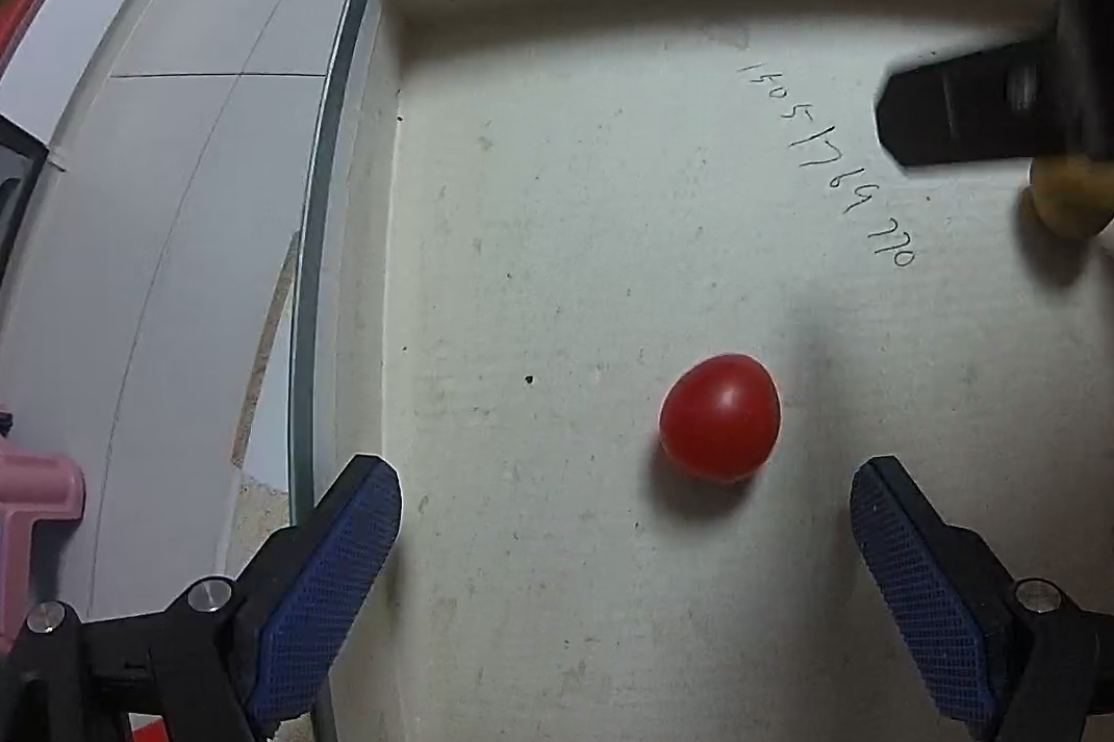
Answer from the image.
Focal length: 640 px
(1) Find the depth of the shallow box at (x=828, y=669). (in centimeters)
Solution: 11.3
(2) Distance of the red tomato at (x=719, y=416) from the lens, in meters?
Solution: 0.113
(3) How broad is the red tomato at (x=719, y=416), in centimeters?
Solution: 2.3
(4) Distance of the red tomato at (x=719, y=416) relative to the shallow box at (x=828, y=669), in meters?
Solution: 0.063
